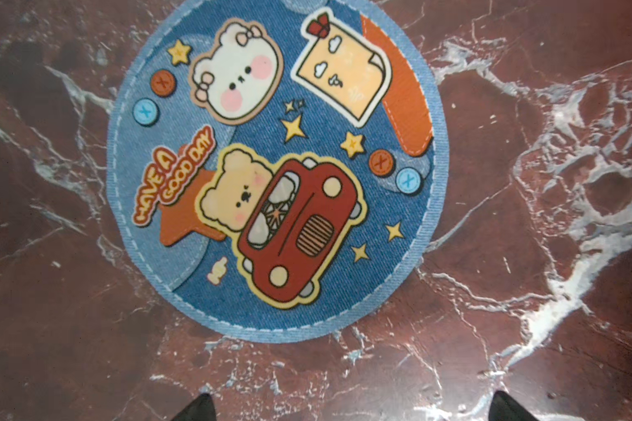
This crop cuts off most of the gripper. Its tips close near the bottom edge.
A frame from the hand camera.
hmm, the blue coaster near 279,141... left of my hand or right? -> Left, that's it.
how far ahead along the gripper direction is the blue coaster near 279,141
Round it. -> I'd say 0.09 metres.
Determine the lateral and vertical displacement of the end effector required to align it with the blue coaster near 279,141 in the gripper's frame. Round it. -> Shift 0.04 metres left and 0.07 metres up.
